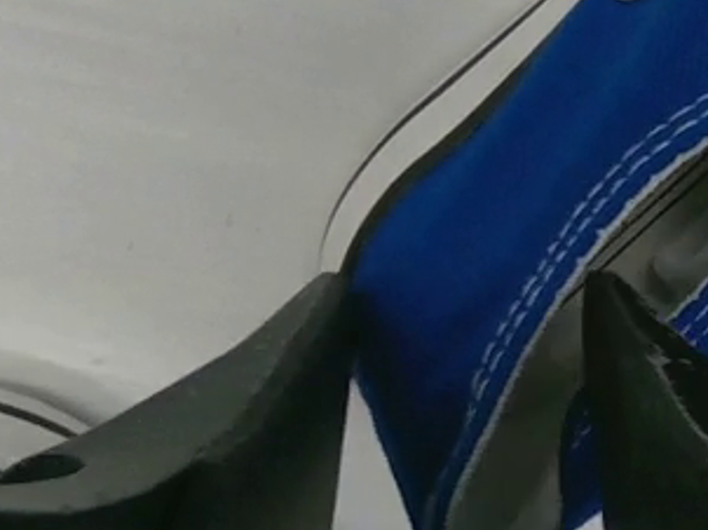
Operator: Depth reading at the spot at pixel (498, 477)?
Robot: 131 mm
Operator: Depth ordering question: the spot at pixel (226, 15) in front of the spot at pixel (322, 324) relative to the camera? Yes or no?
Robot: no
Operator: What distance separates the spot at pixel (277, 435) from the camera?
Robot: 86 mm
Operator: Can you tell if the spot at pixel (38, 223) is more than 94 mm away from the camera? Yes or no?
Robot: yes
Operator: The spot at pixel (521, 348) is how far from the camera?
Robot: 117 mm
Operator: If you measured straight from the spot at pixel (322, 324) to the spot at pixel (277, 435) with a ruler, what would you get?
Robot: 34 mm
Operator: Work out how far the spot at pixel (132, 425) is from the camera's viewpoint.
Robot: 91 mm
